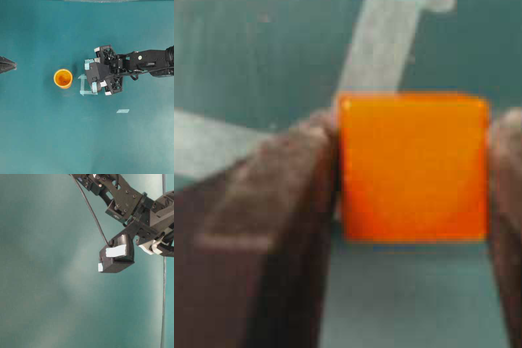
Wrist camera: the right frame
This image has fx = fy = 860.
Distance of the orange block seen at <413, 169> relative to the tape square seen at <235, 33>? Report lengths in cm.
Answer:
4
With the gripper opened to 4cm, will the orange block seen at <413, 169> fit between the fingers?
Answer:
Yes
